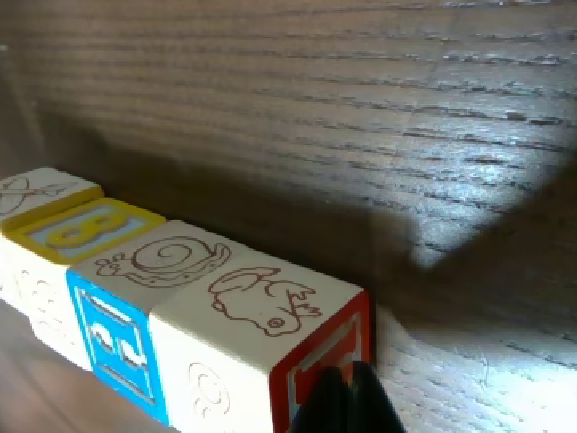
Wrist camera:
> Is the spot at 251,166 in excess of 8 cm from the lens?
yep
> Is the spot at 513,206 in excess of 3.7 cm from the lens?
yep
> Is the spot at 106,320 in excess of 6.3 cm from the lens?
yep
> Is the spot at 162,160 in excess of 30 cm from the lens?
nope
> Is the spot at 393,376 in excess of 5 cm from the lens?
yep
> Is the spot at 354,147 in excess of 5.1 cm from the lens?
yep
> Camera distance of the spot at 370,419 in centimetres? No need to be exact. Number only.
7
> Estimate, in the real 3D scene, the distance from the spot at 106,320 to the spot at 251,166. Measure in centimetres. No need to be exact. Number only.
4
